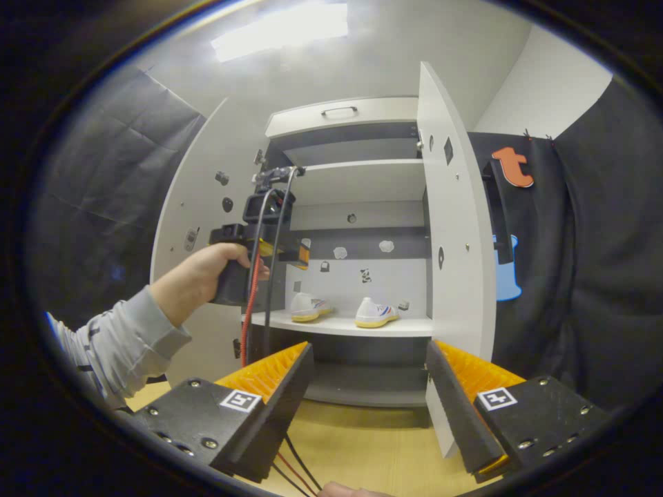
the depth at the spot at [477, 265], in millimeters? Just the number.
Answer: 180
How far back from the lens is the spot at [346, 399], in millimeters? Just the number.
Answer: 393
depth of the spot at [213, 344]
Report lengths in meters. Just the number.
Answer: 0.401
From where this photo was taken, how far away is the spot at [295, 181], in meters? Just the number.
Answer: 0.678
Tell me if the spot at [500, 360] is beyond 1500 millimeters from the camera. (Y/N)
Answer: N
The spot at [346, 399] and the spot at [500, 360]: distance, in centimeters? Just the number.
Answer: 79.9
